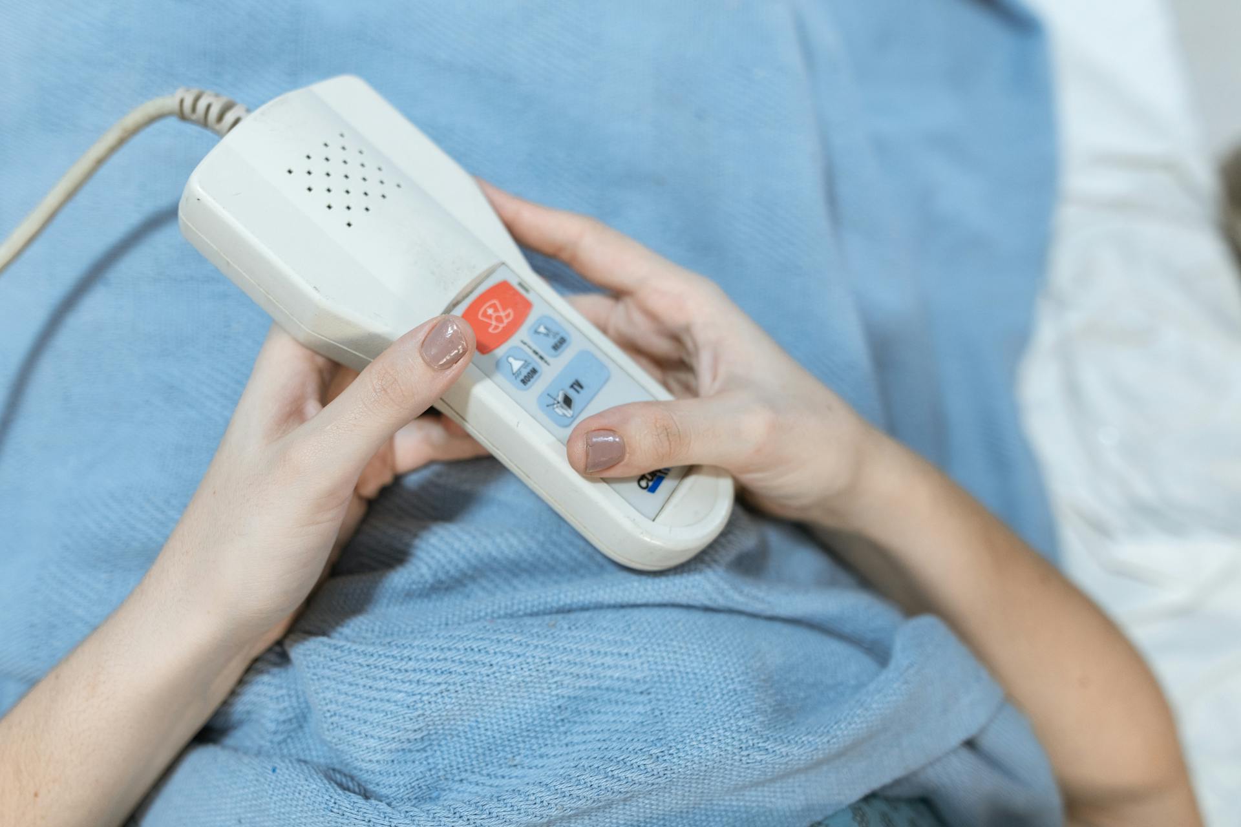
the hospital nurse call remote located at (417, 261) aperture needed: 2.4 inches
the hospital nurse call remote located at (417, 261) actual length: 7.5 inches
